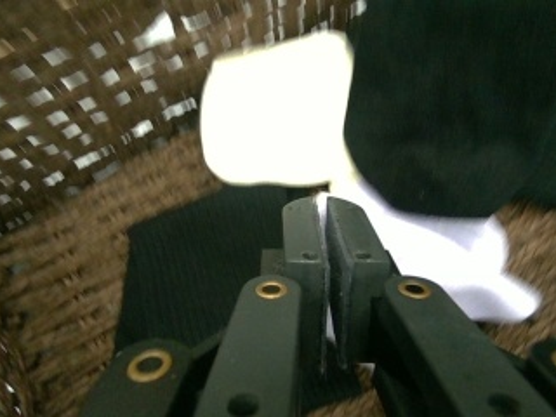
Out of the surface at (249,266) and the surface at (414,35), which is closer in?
The surface at (414,35)
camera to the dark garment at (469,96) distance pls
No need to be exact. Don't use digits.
Thirteen centimetres
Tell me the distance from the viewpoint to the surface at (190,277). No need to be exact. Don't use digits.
Seventeen centimetres
